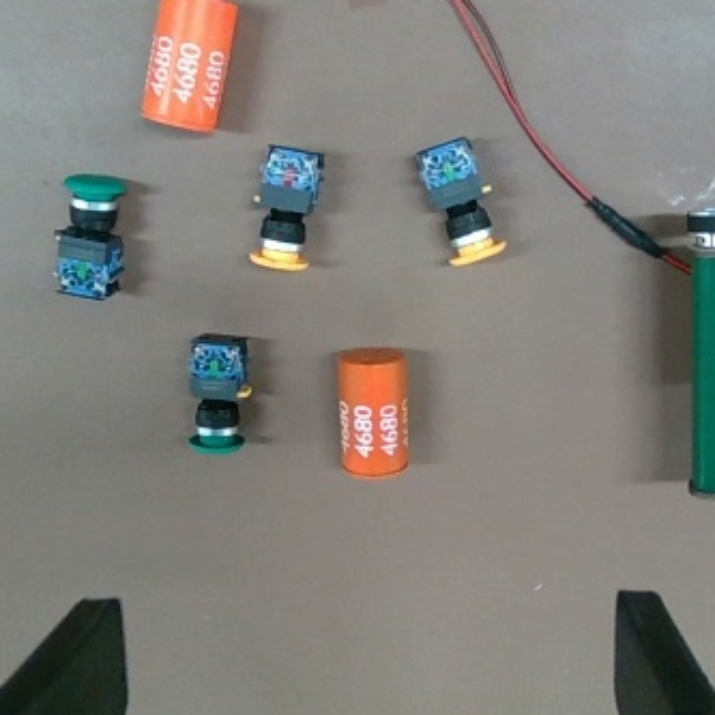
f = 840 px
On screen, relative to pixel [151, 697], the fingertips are higher.
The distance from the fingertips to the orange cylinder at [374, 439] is 38.3 cm.
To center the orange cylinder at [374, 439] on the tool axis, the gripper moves 2.5 cm left and 6.2 cm down.
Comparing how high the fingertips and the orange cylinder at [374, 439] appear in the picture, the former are lower.
